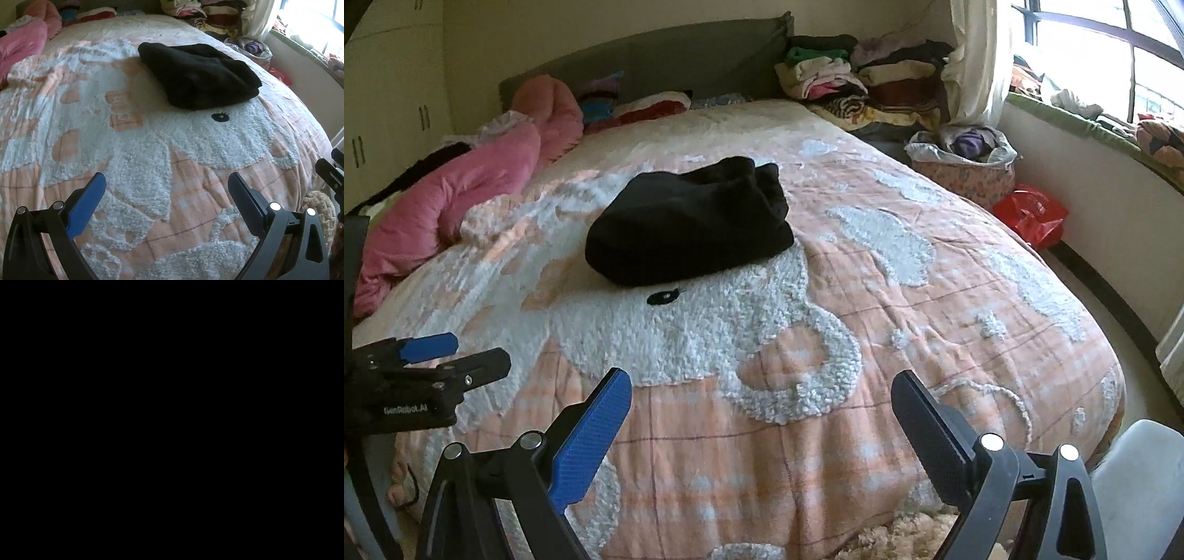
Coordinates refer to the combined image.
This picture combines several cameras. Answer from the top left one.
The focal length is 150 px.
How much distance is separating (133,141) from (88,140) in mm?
62

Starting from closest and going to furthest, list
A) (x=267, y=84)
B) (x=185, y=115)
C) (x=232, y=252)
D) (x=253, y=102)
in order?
(x=232, y=252) → (x=185, y=115) → (x=253, y=102) → (x=267, y=84)

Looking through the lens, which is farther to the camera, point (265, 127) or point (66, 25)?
point (66, 25)

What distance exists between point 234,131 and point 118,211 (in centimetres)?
19.5

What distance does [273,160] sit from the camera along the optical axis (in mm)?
202

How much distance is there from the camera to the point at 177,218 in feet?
0.457

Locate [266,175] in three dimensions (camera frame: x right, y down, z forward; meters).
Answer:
(0.139, 0.053, 0.186)

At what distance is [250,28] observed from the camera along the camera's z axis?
1.206m

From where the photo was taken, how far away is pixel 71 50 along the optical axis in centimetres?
38.5

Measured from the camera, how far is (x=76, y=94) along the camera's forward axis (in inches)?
9.14

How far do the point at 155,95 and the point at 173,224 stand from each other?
202mm

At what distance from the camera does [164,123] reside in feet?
0.699

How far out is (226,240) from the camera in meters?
0.127

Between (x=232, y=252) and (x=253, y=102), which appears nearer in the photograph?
(x=232, y=252)

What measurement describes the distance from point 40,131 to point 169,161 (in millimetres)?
203

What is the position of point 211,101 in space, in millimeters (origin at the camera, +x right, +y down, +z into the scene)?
(66, -63, 242)

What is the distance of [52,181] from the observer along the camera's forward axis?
130mm
